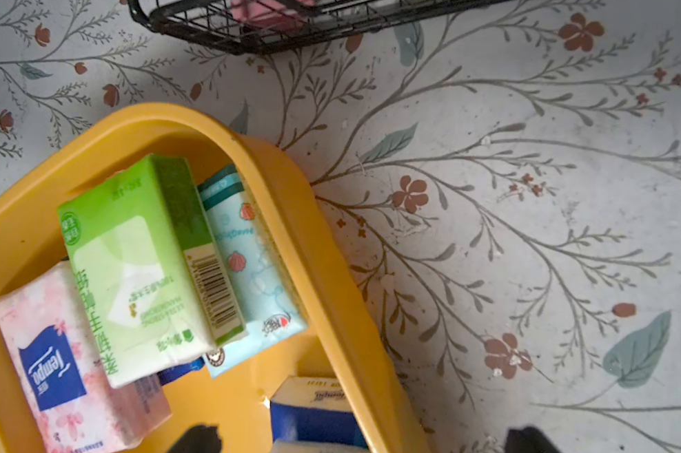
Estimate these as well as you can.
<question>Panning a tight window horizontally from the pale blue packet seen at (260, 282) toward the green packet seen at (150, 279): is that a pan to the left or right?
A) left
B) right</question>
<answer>A)</answer>
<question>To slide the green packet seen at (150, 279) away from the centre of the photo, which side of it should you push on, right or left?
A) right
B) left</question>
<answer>A)</answer>
